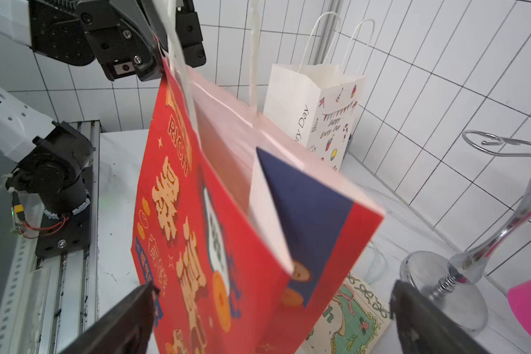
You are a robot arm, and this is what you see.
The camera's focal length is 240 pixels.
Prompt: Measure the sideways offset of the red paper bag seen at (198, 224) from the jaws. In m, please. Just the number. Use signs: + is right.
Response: -0.039

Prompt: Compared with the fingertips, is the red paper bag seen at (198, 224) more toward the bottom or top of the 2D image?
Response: top

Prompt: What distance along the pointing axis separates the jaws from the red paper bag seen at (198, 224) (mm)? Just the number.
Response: 35

